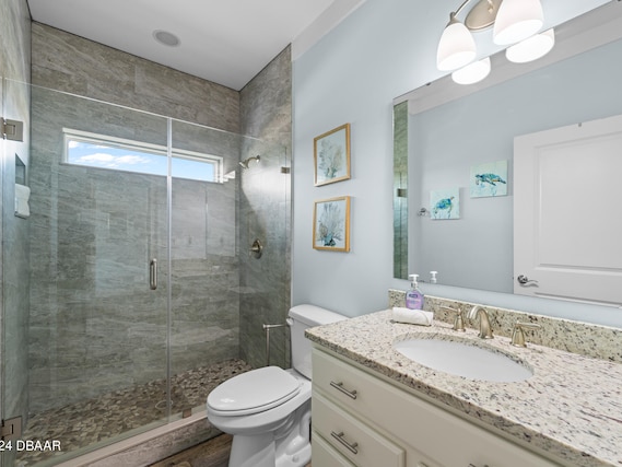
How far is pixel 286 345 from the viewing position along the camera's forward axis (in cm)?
211

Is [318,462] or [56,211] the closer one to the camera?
[318,462]

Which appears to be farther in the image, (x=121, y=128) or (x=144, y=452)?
(x=121, y=128)

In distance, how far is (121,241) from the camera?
2084 millimetres

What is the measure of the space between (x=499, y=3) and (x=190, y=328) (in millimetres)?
2614

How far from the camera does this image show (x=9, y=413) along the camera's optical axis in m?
1.35

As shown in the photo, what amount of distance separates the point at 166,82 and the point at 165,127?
65 centimetres

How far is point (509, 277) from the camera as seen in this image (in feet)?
3.32

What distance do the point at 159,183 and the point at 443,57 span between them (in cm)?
195

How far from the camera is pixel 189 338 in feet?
7.51

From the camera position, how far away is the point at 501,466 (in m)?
0.56

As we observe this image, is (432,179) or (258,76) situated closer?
(432,179)

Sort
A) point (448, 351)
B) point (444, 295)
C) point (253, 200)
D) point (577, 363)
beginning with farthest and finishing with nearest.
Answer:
point (253, 200), point (444, 295), point (448, 351), point (577, 363)

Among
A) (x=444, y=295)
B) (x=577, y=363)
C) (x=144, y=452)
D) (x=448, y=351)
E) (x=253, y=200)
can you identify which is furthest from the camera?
(x=253, y=200)

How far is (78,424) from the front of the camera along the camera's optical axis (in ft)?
5.80

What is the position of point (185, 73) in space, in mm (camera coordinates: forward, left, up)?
(2568, 1099, 1403)

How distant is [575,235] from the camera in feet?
2.82

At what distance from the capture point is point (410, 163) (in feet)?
4.38

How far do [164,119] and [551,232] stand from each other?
2.33m

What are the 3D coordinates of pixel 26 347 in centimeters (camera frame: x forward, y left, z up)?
(171, 162, -65)

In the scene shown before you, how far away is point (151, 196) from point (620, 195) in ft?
8.03

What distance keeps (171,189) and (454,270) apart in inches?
76.7

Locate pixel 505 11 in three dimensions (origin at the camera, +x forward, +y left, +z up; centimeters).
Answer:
(94, -65, 74)
